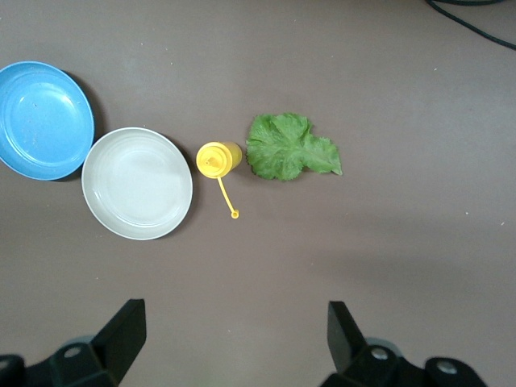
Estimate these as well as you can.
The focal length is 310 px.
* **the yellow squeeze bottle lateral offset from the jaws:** left: 0.039 metres
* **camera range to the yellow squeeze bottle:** 0.390 metres
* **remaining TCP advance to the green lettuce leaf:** 0.369 metres
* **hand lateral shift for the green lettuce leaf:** right: 0.054 metres
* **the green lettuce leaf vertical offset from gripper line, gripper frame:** up: 0.097 metres
